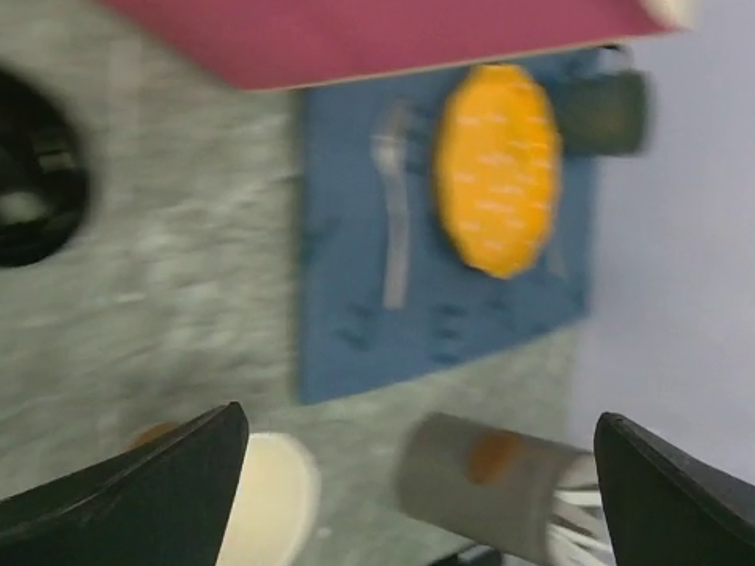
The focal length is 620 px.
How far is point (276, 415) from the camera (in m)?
0.444
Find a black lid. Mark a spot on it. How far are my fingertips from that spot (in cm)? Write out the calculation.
Where the fingertips would meet: pixel (418, 422), depth ~ 14.9 cm
Black lid: pixel (13, 177), depth ~ 28.9 cm
Ahead = object depth - fingertip depth = 28.9 - 14.9 = 14.0 cm
Right of the fingertips ~ -19.7 cm
Down from the fingertips ~ -9.8 cm
Total distance = sqrt(ahead**2 + right**2 + down**2) = sqrt(14.0**2 + (-19.7)**2 + (-9.8)**2) = 26.1 cm
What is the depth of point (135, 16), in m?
0.309
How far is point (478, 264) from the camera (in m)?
0.590
